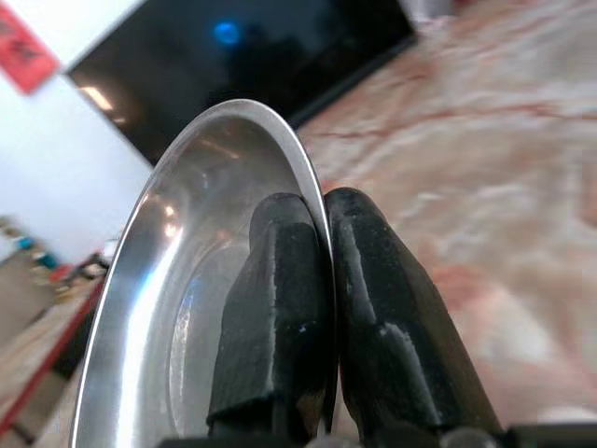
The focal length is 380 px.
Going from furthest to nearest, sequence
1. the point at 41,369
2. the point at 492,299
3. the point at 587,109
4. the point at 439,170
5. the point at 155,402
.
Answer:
1. the point at 41,369
2. the point at 439,170
3. the point at 587,109
4. the point at 492,299
5. the point at 155,402

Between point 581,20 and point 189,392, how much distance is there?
542 mm

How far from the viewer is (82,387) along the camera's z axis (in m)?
0.19

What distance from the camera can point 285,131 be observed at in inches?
4.09

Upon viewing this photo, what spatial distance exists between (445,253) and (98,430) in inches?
9.33

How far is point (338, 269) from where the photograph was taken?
6.8 centimetres

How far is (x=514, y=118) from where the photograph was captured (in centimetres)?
35.8

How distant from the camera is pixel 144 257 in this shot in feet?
0.69

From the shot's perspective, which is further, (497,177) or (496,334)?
(497,177)

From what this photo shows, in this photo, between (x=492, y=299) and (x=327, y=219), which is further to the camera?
(x=492, y=299)

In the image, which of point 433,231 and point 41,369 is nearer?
point 433,231

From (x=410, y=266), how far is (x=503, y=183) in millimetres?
272

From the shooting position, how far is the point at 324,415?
7.0 cm

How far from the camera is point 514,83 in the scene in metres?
0.41

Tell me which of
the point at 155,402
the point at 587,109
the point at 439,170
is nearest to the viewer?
the point at 155,402

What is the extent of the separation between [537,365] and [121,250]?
221 mm

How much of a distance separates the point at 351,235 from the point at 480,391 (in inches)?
1.38

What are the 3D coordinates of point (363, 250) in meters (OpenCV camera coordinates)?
(0.012, 0.005, 0.067)

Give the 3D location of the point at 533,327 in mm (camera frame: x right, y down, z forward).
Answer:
(121, 54, 193)

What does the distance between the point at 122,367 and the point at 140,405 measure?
0.02 metres

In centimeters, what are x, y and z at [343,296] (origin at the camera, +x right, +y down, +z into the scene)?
(0.8, 1.3, 6.4)

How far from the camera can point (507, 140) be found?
336mm

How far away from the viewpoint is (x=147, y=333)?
0.20m
